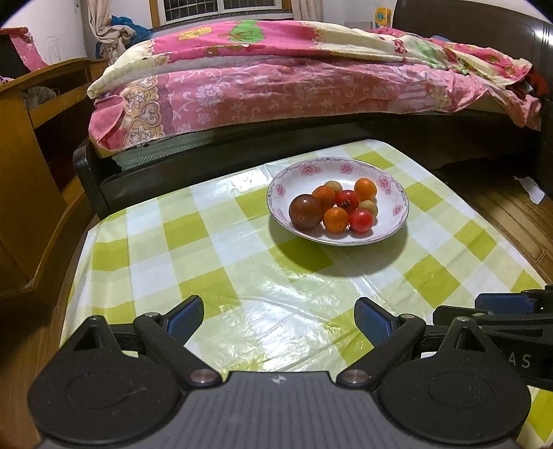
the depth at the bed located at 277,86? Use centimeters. 37.1
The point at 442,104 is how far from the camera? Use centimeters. 46.6
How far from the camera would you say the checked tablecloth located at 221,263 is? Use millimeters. 288
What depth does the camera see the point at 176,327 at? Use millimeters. 99
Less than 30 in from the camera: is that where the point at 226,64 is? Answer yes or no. yes
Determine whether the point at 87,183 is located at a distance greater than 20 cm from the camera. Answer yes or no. yes
